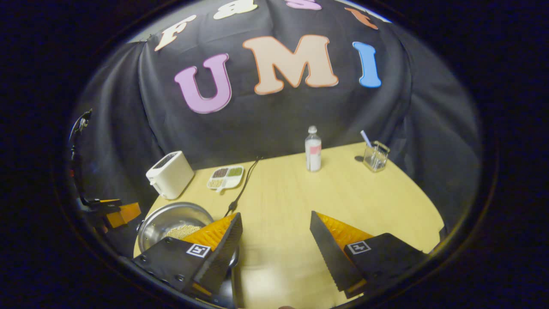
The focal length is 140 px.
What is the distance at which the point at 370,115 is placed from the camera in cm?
57.7

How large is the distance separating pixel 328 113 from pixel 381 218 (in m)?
0.537

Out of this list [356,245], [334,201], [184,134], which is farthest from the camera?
[184,134]

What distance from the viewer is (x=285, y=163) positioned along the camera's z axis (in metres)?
0.619

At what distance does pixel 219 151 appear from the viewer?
677mm

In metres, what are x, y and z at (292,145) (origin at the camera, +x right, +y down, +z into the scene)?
(0.085, -0.073, 0.674)

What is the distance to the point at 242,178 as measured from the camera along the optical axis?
0.561 metres

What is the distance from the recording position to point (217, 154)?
68.7 cm

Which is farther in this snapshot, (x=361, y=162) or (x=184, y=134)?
(x=184, y=134)

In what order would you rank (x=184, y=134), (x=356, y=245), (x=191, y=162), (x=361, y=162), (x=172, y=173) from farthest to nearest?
(x=191, y=162) → (x=184, y=134) → (x=361, y=162) → (x=172, y=173) → (x=356, y=245)

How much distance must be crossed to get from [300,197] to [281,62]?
58.5cm

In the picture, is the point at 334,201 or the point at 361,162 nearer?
the point at 334,201

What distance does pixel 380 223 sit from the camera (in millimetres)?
264

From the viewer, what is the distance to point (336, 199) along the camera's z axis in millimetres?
391

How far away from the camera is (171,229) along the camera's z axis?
27.0 centimetres

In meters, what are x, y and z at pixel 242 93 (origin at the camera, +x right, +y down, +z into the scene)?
(-0.139, -0.310, 0.510)

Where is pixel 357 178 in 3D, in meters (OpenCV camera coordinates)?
(0.312, 0.086, 0.452)

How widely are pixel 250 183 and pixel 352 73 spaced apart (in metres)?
0.730

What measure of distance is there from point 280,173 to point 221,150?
34.1 centimetres

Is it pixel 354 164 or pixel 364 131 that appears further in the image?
pixel 364 131

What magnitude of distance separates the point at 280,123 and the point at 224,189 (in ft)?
1.319

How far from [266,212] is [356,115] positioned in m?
0.654

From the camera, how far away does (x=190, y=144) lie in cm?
64.2
